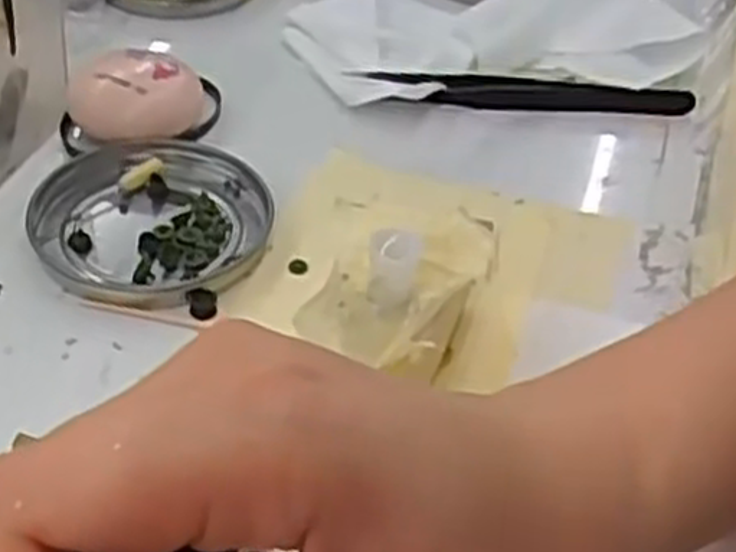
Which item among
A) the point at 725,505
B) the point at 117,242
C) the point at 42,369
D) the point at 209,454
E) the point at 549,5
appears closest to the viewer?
the point at 209,454

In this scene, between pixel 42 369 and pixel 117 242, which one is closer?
pixel 42 369

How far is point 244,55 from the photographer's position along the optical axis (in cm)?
45.4

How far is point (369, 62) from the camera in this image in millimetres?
449

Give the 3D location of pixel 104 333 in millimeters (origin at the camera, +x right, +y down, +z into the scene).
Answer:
(-79, 17, 327)

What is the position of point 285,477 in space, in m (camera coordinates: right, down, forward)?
(-0.011, 0.028, 0.154)

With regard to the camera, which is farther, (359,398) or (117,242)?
(117,242)

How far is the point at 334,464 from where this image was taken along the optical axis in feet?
0.512

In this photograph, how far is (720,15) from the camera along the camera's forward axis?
0.501 m

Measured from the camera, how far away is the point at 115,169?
388 millimetres

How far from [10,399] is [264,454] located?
0.587 ft

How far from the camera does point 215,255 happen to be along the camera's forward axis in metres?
0.357

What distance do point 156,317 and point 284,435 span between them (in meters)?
0.187

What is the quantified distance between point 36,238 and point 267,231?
3.01 inches

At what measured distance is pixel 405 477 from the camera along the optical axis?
161 mm

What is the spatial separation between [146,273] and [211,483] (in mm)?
206

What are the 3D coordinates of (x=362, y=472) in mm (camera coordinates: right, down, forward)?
(-1, 28, 158)

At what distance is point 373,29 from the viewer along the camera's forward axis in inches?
18.13

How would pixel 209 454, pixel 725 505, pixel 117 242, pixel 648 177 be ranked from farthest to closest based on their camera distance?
pixel 648 177 → pixel 117 242 → pixel 725 505 → pixel 209 454

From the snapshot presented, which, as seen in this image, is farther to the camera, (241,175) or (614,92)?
(614,92)

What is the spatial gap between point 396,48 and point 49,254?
0.171 metres

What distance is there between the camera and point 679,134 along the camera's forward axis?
1.429 ft
